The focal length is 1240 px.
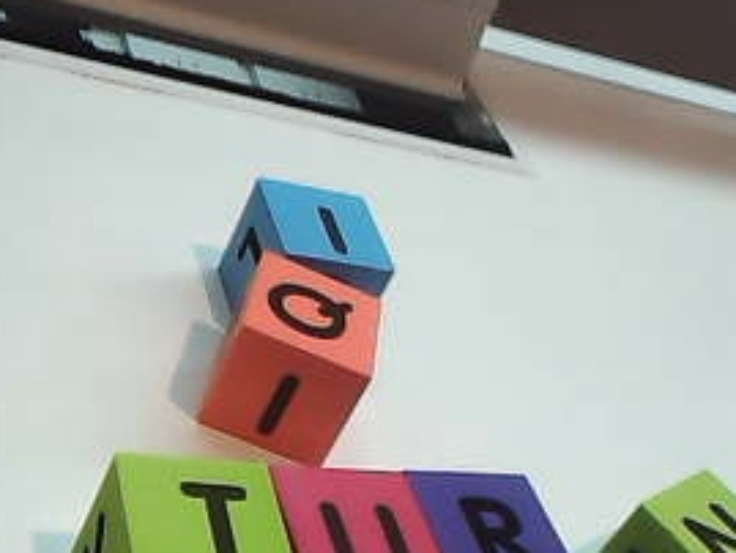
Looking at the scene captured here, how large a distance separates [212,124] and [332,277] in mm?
176

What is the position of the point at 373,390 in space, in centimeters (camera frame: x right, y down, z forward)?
(0.2, 4.8, 52.2)

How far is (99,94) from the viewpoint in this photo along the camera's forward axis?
61.5cm

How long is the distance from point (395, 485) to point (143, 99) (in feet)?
1.00

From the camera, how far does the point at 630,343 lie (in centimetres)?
64.2

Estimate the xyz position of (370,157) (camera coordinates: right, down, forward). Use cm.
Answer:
(0.1, -6.5, 68.5)

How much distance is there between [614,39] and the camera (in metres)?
0.88

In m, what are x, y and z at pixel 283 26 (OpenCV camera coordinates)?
(-0.051, -0.150, 0.755)

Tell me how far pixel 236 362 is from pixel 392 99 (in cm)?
34.4

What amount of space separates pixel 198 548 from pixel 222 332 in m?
0.18

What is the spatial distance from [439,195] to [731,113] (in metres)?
0.39

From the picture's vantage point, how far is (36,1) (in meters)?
0.66

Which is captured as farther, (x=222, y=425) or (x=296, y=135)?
(x=296, y=135)

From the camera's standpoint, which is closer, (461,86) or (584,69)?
(461,86)

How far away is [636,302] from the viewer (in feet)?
2.23

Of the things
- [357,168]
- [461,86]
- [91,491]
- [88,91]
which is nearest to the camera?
[91,491]

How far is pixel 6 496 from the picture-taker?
15.46 inches

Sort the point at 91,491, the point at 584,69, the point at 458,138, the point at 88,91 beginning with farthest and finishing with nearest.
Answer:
the point at 584,69
the point at 458,138
the point at 88,91
the point at 91,491

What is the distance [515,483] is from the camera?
42.8 cm

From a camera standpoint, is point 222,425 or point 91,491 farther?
point 222,425

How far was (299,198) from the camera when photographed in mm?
517

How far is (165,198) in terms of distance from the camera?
0.57 m

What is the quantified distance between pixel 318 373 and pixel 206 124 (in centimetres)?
23.4
